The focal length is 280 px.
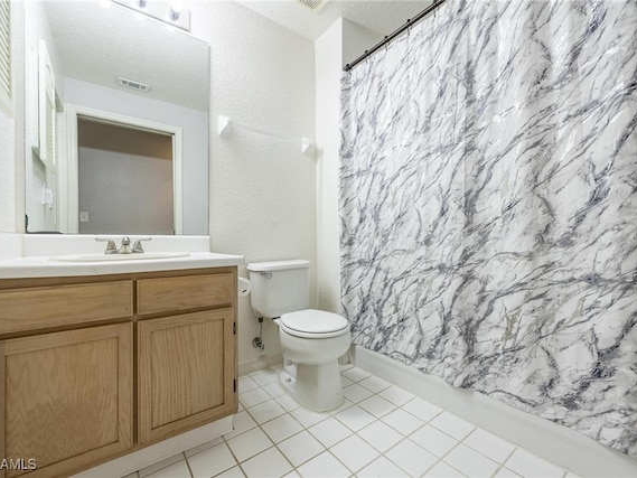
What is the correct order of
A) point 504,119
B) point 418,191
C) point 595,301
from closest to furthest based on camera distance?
1. point 595,301
2. point 504,119
3. point 418,191

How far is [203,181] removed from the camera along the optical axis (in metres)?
1.74

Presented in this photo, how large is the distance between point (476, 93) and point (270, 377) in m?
2.03

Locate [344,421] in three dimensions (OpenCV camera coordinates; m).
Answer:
(0.13, 0.93, 1.43)

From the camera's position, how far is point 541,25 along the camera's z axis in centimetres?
114

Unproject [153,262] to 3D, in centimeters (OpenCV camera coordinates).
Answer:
(-64, 9, 108)

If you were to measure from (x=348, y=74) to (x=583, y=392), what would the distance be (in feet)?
7.12

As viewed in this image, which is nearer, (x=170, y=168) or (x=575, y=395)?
(x=575, y=395)

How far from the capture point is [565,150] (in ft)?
3.58

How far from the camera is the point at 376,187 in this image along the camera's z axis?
185 cm

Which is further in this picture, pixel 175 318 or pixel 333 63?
pixel 333 63

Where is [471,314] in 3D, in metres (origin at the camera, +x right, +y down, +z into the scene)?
(0.76, 0.37, 1.39)

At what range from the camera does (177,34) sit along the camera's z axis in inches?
66.2

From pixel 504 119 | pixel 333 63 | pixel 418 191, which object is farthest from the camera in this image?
pixel 333 63

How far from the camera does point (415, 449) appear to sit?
48.6 inches

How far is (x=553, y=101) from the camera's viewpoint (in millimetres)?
1121

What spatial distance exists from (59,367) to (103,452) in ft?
1.16

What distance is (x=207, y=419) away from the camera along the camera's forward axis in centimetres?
120

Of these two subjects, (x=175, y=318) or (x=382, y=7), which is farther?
(x=382, y=7)

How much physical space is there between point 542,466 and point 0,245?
224 centimetres

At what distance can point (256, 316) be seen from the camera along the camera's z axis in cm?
194

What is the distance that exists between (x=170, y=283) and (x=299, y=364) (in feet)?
2.83

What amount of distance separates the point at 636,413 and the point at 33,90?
2.73 m
